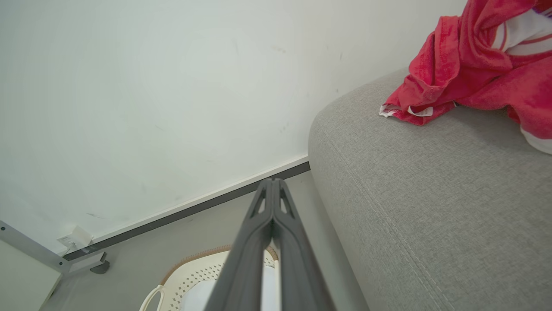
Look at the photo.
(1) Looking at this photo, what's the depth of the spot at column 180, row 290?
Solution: 51.9 cm.
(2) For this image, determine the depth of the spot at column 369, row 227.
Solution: 23.7 cm.
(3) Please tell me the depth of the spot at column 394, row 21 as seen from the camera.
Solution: 56.6 cm.
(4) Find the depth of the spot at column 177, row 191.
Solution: 82.6 cm.
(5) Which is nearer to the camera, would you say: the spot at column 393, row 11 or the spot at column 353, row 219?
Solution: The spot at column 353, row 219.
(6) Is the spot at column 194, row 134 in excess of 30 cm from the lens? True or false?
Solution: True.
